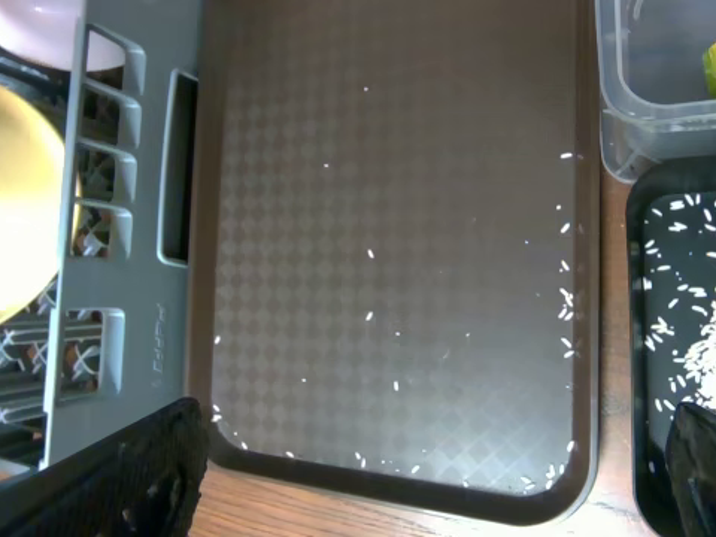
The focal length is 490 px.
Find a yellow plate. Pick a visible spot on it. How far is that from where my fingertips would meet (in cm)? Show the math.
Where the fingertips would meet: pixel (429, 444), depth ≈ 9.5 cm
Yellow plate: pixel (9, 140), depth ≈ 32.9 cm
Forward = object depth − fingertip depth = 32.9 − 9.5 = 23.4 cm
Right of the fingertips ≈ -28.8 cm
Down from the fingertips ≈ -12.1 cm
Total distance = √(forward² + right² + down²) = √(23.4² + (-28.8)² + (-12.1)²) = 39.0 cm
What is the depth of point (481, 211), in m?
0.31
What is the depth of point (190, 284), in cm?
37.3
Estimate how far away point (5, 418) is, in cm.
35.0
